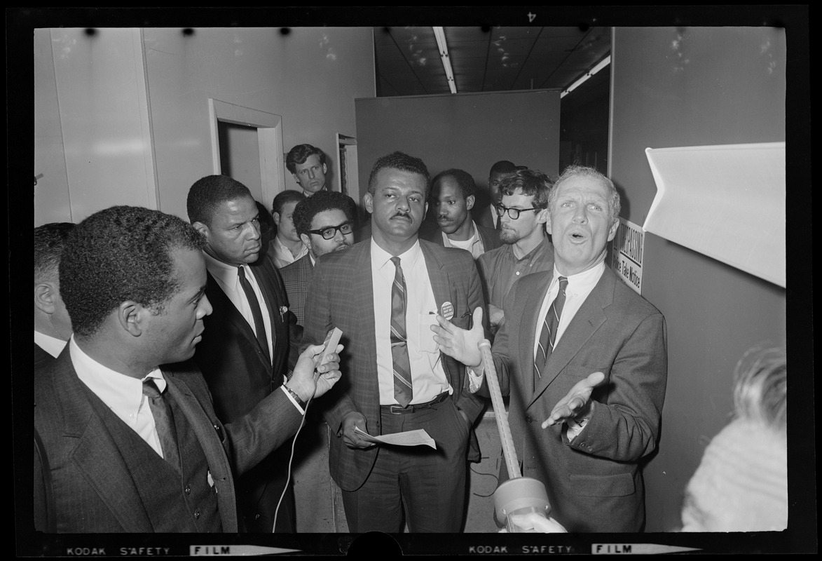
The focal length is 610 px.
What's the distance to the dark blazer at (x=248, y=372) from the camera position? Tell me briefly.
Roughly 169 centimeters from the viewpoint.
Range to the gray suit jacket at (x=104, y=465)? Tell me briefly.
Approximately 128 centimeters.
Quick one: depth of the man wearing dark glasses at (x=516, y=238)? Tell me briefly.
Roughly 169 centimeters.
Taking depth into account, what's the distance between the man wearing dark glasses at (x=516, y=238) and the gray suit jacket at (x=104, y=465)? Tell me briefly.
It's about 114 centimeters.
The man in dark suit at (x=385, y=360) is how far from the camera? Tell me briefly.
It's 169 centimeters away.
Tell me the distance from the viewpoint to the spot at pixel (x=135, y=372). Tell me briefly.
Close to 137 centimeters.
